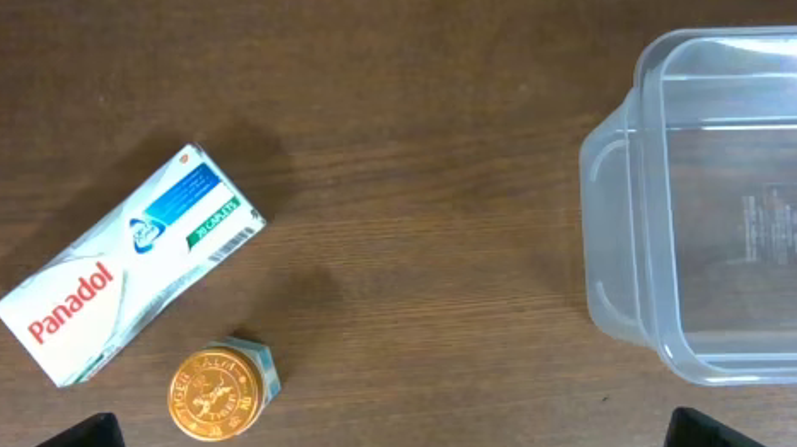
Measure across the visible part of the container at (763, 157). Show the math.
Real size ≈ 13.3 cm
Edges: (760, 28), (767, 382)
Apparent size = √((767 − 760)² + (382 − 28)²) = 354 px
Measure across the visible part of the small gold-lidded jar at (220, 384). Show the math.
Real size ≈ 3.8 cm
Edges: (203, 350), (244, 430)
Apparent size = √((244 − 203)² + (430 − 350)²) = 90 px
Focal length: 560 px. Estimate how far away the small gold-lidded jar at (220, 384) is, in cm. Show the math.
Depth = focal length × real size / apparent size = 560 × 3.8 / 90 = 23.6 cm
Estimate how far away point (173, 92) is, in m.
0.299
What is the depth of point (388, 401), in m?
0.287
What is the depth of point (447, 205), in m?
0.298
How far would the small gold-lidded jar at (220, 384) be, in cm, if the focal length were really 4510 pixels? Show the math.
Depth = focal length × real size / apparent size = 4510 × 3.8 / 90 = 190.4 cm
